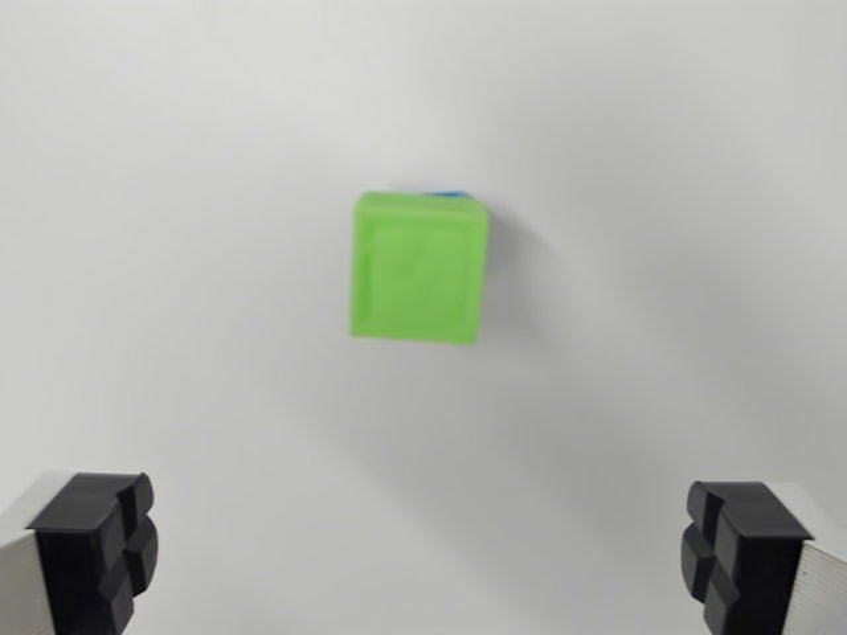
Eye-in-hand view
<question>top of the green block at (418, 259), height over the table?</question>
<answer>roughly 108 millimetres</answer>
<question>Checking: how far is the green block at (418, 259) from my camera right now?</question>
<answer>roughly 272 millimetres</answer>
